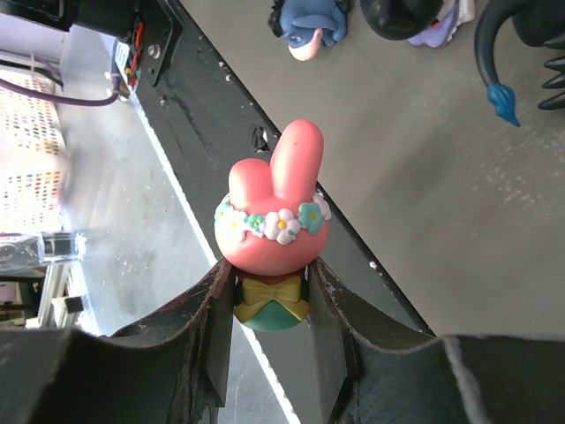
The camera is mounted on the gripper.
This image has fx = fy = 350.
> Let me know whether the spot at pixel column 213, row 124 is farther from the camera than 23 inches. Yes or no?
no
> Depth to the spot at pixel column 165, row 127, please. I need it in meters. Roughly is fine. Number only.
0.35
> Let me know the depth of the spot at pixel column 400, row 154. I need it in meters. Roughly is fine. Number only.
0.17
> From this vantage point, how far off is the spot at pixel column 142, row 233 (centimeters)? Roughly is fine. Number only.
40
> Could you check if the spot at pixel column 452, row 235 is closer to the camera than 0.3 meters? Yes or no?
yes
